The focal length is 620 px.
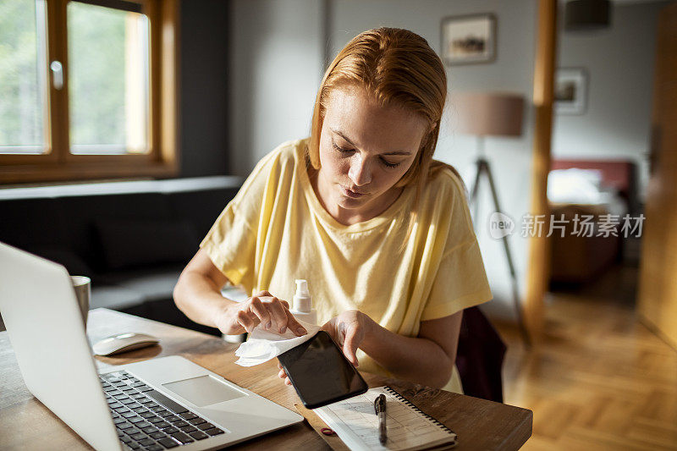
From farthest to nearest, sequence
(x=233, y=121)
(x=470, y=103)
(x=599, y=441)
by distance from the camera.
(x=233, y=121) → (x=470, y=103) → (x=599, y=441)

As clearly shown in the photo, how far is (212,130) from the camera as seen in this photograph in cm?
469

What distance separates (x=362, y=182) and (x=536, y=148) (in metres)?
2.87

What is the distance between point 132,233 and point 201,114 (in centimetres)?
156

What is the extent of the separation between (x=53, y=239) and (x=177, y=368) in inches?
91.5

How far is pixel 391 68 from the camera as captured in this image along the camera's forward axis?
3.23ft

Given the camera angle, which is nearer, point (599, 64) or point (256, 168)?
point (256, 168)

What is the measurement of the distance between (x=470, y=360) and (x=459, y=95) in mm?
2530

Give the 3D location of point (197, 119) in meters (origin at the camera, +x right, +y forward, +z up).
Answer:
(-1.03, 4.55, 0.77)

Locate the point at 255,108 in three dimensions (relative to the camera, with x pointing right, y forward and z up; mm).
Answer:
(-623, 4715, 882)

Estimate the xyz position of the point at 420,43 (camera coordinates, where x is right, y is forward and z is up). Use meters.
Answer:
(0.14, 1.04, 0.30)

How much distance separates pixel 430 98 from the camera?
3.34ft

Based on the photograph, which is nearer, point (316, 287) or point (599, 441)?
point (316, 287)

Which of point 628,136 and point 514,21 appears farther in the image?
point 628,136

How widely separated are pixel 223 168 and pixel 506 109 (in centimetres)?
231

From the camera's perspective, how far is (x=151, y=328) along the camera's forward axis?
1.25 metres

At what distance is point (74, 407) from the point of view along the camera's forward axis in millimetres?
726

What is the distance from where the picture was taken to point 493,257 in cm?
388

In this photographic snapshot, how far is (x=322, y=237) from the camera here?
4.05ft

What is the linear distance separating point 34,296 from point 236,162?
4.21 metres

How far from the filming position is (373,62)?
1003 mm

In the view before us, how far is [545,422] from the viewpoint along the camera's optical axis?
251 cm

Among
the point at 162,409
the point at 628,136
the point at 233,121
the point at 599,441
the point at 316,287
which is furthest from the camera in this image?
the point at 628,136
